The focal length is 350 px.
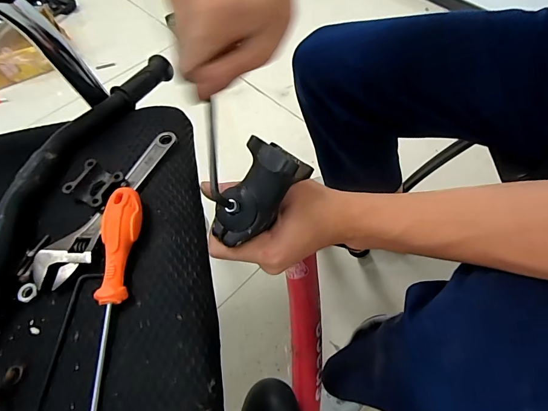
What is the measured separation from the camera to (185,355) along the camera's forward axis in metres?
0.287

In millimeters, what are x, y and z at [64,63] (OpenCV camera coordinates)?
(-223, -151, 382)

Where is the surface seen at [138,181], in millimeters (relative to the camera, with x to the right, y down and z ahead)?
(-140, -25, 368)

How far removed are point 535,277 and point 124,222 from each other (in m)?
0.332

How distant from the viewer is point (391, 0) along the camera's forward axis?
1.360m

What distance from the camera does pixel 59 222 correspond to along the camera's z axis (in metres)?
0.373

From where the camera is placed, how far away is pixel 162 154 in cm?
38.5

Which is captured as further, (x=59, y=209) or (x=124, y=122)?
(x=124, y=122)

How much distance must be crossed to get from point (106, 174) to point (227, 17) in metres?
0.232

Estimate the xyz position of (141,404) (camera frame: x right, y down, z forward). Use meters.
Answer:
(-0.099, 0.149, 0.267)

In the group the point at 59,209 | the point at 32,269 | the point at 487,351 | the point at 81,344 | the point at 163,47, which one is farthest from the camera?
the point at 163,47

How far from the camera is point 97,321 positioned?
299 mm

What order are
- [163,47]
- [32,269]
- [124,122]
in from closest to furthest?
[32,269] → [124,122] → [163,47]

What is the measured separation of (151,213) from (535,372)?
329 millimetres

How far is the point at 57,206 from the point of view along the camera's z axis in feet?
1.221

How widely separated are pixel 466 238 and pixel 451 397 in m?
0.109

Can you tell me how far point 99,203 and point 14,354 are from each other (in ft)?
0.461

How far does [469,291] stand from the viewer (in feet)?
0.853

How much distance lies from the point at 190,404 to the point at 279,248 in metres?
0.136

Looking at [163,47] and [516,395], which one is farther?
[163,47]

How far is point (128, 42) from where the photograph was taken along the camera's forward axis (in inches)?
47.87

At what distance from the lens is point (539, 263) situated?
24.1 cm
